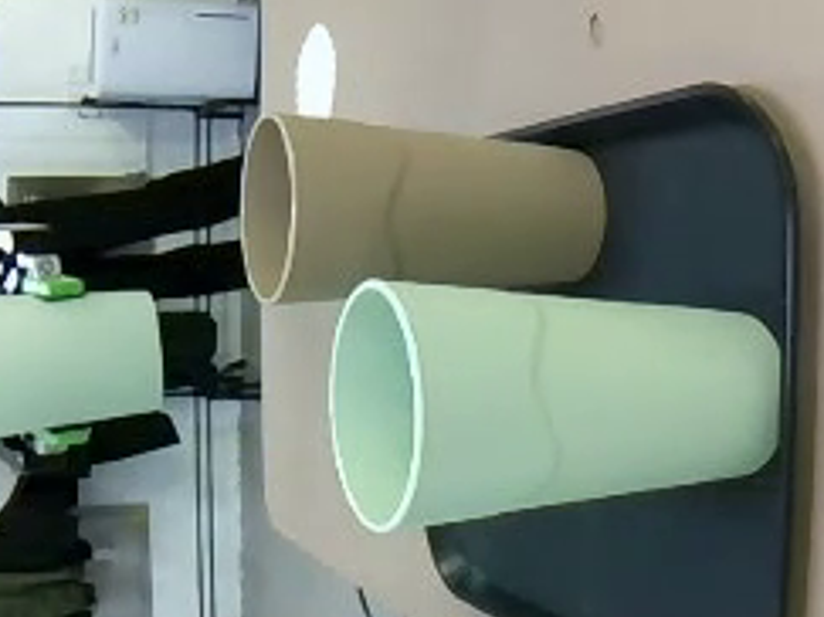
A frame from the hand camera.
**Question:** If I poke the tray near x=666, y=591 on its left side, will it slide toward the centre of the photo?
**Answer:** No.

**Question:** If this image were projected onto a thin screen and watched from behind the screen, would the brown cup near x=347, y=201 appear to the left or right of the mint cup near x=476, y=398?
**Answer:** Right.

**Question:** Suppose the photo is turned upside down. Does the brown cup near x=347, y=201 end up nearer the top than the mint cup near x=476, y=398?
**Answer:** No.

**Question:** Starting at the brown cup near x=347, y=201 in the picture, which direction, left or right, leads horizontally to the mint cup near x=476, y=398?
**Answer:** Right.

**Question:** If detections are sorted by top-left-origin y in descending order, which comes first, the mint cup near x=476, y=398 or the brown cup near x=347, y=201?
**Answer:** The mint cup.

